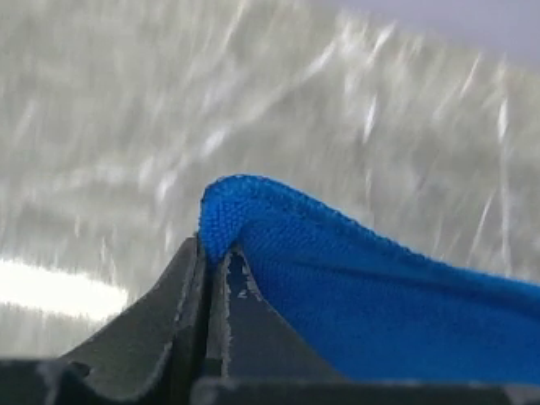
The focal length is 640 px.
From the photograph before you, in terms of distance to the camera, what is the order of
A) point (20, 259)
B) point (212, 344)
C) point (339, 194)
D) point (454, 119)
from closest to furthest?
point (212, 344) → point (20, 259) → point (339, 194) → point (454, 119)

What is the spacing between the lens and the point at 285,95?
425mm

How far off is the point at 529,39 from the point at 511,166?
8.8 centimetres

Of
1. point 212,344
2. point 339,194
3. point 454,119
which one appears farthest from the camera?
point 454,119

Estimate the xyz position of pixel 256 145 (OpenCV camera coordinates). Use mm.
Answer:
(-9, -37, 414)

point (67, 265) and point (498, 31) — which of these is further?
point (498, 31)

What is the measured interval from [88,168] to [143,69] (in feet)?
0.24

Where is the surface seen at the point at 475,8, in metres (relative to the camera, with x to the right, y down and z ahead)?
(0.135, -0.128, 0.420)

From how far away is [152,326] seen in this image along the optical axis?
0.09 m

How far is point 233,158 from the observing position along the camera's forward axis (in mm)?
409

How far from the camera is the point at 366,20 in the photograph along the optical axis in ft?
1.47

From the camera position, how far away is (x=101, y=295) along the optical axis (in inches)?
14.86

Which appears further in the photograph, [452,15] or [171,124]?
[452,15]

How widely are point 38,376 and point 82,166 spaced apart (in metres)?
0.37

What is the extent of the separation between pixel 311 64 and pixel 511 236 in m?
0.18

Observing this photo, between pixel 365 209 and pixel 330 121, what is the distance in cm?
6.3

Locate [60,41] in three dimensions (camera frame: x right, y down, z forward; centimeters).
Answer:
(-13.4, -10.4, 39.9)

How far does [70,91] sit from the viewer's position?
0.40 m

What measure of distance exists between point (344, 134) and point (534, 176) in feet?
0.46

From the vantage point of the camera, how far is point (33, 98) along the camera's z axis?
15.32 inches

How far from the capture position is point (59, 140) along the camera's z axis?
388 mm

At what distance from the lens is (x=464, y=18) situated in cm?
43.3

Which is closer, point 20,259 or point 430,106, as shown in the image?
point 20,259
